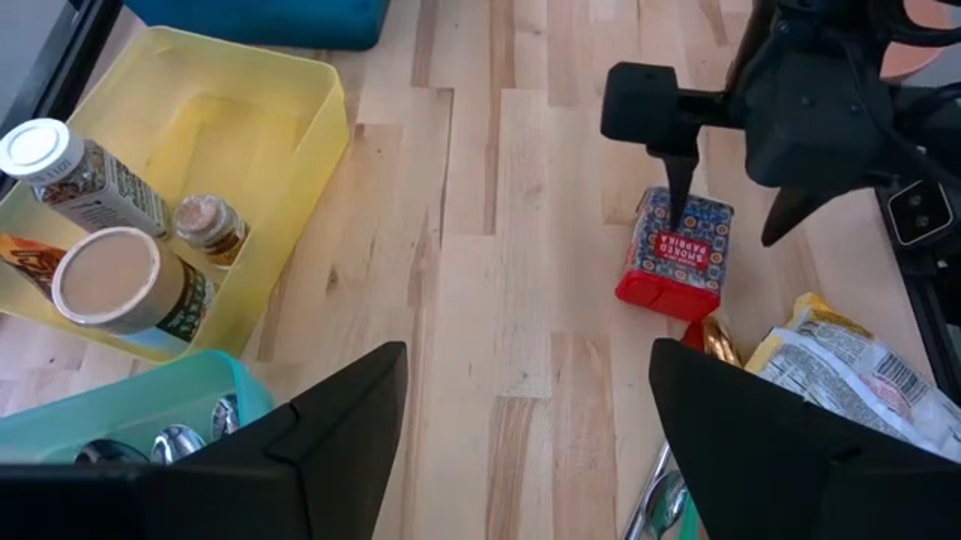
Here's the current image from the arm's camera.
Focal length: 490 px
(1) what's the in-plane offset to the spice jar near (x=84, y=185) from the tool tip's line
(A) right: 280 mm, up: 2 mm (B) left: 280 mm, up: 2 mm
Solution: B
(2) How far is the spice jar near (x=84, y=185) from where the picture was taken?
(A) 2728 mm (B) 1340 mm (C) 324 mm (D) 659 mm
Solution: C
